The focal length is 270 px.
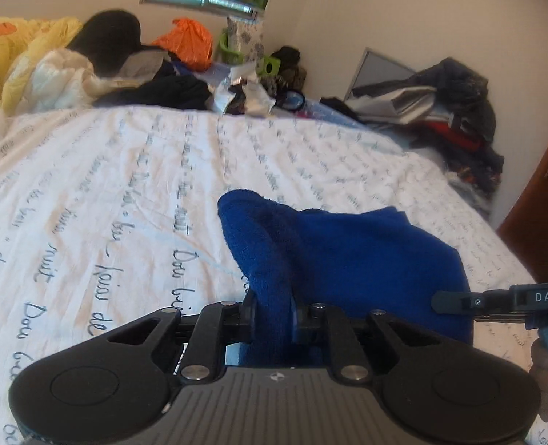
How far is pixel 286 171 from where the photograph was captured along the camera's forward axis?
445 millimetres

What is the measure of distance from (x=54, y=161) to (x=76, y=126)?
0.14 metres

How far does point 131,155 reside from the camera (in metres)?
0.35

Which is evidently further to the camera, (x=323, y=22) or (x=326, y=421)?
(x=323, y=22)

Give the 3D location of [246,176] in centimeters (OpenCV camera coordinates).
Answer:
(-4.1, -6.8, 39.4)

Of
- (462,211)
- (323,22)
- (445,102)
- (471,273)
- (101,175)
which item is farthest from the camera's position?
(323,22)

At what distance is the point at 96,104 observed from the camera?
0.48 meters

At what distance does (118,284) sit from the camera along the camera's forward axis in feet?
0.65

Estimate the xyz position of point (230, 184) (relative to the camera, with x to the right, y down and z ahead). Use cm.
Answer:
(-6.0, -5.2, 36.5)

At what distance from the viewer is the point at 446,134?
1.37 meters

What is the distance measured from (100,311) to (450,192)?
853mm

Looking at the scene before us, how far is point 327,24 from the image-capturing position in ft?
7.00

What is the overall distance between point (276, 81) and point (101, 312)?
3.118ft

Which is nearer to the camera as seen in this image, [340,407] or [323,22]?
[340,407]

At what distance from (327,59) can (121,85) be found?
92.04 inches

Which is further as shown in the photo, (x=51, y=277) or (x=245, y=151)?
(x=245, y=151)

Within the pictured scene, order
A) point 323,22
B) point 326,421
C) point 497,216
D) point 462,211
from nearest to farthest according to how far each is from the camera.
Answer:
point 326,421 → point 462,211 → point 497,216 → point 323,22

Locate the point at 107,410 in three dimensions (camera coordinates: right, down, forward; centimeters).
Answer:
(-3.6, 4.0, 3.9)

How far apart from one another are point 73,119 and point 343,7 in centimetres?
264.8

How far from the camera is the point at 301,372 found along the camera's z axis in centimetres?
5.9

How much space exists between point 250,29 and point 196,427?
254.6 cm

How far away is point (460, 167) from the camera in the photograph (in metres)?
1.41

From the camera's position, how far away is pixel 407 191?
1.826 ft
